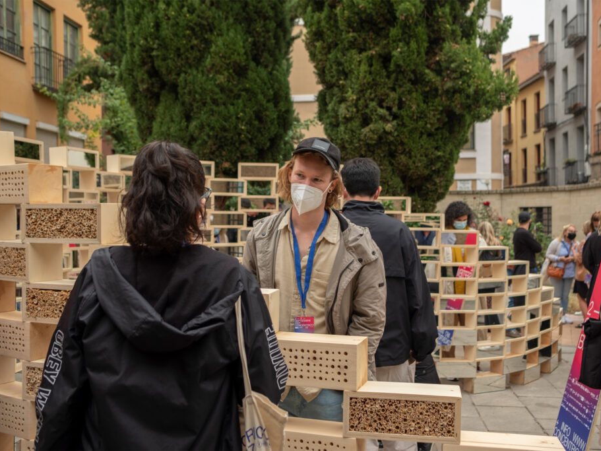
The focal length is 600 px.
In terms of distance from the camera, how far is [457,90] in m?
10.2

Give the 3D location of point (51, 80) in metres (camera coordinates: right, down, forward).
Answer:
(-5.66, -3.31, 13.71)

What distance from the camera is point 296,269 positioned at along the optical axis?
8.90 ft

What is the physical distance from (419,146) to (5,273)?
807cm

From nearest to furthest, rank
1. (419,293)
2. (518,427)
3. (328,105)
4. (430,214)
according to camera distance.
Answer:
(419,293) → (518,427) → (430,214) → (328,105)

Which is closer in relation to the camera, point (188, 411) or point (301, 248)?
point (188, 411)

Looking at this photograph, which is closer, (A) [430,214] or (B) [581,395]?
(B) [581,395]

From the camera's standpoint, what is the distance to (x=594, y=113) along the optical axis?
12.7 meters

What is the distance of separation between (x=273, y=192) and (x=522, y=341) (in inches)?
156

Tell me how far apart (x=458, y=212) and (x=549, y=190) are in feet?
41.8

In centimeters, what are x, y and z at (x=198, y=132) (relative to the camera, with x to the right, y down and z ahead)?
(-174, -158, 1019)

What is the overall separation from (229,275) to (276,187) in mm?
7239

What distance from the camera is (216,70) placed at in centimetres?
1009

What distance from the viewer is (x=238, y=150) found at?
33.9 ft

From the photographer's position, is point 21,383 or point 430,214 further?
point 430,214

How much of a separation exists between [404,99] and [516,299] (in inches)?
183

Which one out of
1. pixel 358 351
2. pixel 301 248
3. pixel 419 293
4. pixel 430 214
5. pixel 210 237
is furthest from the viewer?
pixel 210 237

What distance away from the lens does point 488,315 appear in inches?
271

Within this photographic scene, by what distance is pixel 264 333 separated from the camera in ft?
5.77

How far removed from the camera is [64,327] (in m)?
1.71

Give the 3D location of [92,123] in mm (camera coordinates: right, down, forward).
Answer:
(-4679, -2303, 13530)

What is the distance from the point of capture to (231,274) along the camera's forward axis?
1.69 metres

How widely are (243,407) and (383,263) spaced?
150 centimetres
